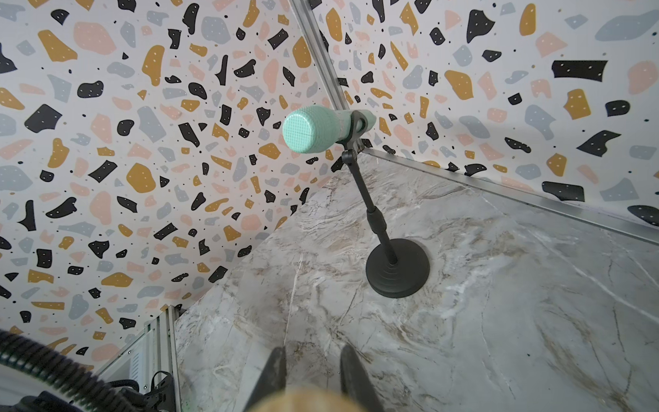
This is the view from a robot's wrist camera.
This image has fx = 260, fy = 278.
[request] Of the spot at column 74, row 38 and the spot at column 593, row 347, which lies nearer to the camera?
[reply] the spot at column 593, row 347
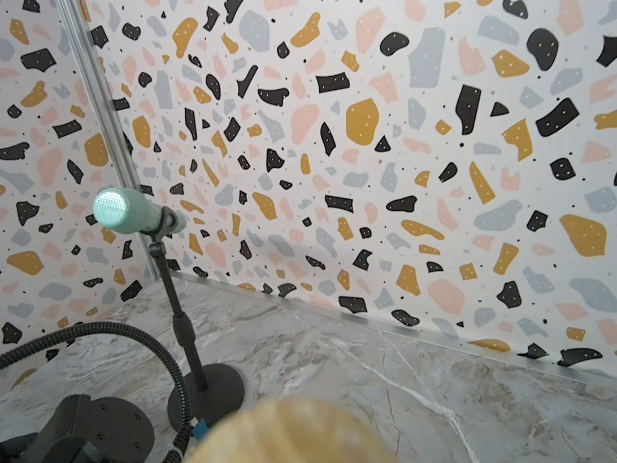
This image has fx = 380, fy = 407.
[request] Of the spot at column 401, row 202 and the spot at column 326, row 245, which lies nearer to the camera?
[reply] the spot at column 401, row 202
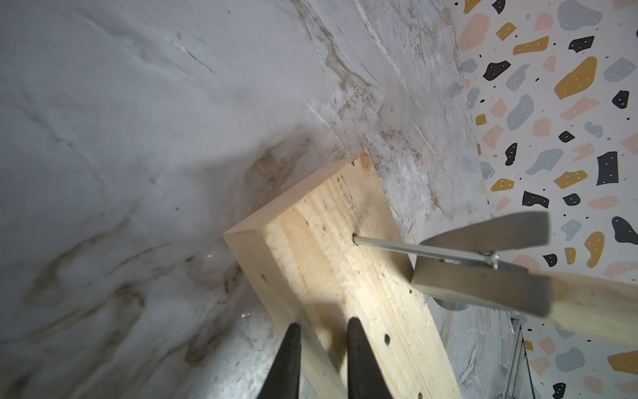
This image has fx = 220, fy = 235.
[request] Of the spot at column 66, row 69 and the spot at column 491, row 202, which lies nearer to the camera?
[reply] the spot at column 66, row 69
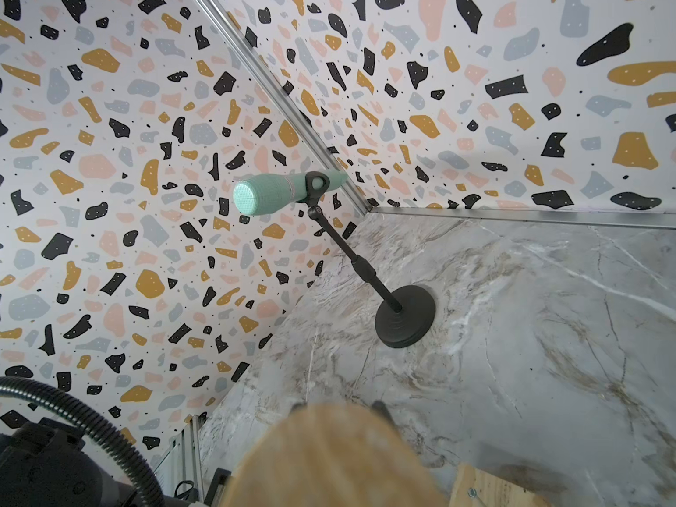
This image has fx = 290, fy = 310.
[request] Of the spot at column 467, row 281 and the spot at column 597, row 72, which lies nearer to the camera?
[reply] the spot at column 597, row 72
